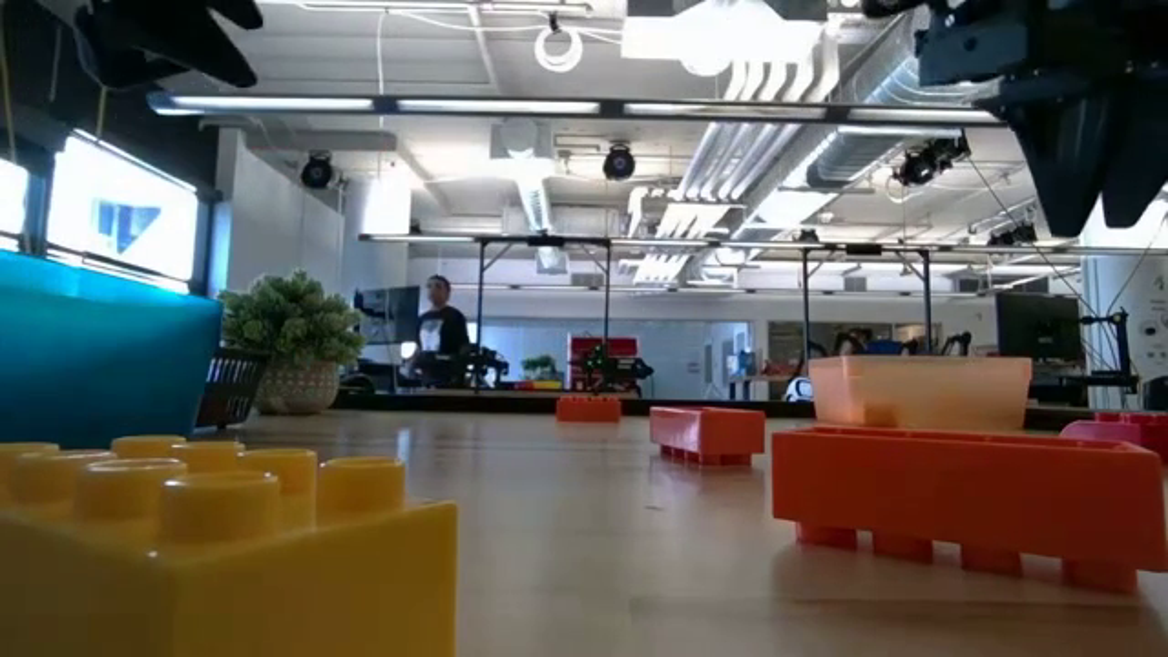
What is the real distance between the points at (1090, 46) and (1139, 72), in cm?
10.7
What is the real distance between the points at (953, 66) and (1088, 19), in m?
0.04
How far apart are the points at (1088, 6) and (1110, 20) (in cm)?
1.0
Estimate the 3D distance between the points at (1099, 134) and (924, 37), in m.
0.11
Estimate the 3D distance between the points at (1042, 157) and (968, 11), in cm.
8.6
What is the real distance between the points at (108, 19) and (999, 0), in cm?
45.6
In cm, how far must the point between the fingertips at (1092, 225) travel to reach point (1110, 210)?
1.9
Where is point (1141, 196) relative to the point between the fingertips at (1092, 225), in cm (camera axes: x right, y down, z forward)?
1.9, -1.3, -0.6
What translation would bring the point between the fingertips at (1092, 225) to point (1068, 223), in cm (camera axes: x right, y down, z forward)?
-2.2, 0.1, -1.2
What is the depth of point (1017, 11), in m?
0.23
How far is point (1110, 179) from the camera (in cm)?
30.9
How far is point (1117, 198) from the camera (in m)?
0.31
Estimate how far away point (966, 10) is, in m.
0.31
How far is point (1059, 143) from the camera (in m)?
0.28
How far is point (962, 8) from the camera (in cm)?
30.7
